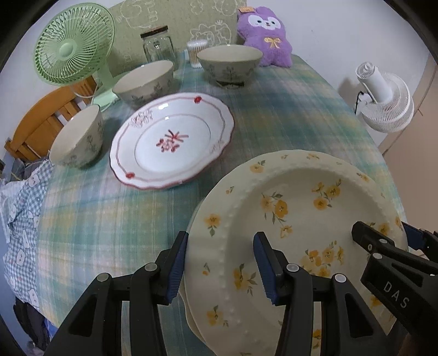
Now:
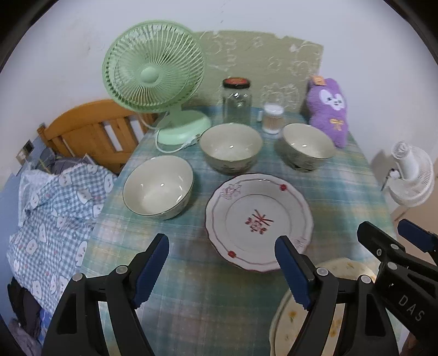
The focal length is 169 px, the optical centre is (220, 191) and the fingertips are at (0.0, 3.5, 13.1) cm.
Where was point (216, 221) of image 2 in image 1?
[122, 150]
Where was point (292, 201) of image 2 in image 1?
[209, 109]
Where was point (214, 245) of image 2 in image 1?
[114, 172]
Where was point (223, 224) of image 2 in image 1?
[132, 153]
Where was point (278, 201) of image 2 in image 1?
[194, 115]
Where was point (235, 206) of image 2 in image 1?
[147, 133]
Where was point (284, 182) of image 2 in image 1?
[199, 94]
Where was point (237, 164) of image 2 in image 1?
[144, 91]
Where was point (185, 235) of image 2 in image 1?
[102, 175]
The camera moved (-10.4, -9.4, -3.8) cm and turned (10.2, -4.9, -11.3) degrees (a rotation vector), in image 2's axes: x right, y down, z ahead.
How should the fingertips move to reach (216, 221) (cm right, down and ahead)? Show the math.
Match in image 1: (122, 150)
Lens distortion: too large to triangulate
Estimated depth ≈ 26.4 cm
Right of the camera = (x - centre x) × depth / focal length = (216 - 220) × 26.4 / 169 = -0.6 cm
Down from the camera = (y - centre y) × depth / focal length = (221 - 191) × 26.4 / 169 = 4.7 cm
From the fingertips = (right, down, depth) - fingertips = (-0.6, 4.7, 26.4) - (0.0, 3.5, 13.1) = (-0.6, 1.2, 13.3) cm
Between the fingers? no
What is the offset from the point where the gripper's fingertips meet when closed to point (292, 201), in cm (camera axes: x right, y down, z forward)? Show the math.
Match in image 1: (209, 109)
Lens distortion: too large to triangulate
Estimated depth ≈ 28.1 cm
Right of the camera ≈ 12.8 cm
Down from the camera ≈ 1.8 cm
From the fingertips = (right, down, depth) - fingertips = (12.8, 1.8, 28.1) - (0.0, 3.5, 13.1) = (12.8, -1.7, 15.0) cm
Between the fingers? no
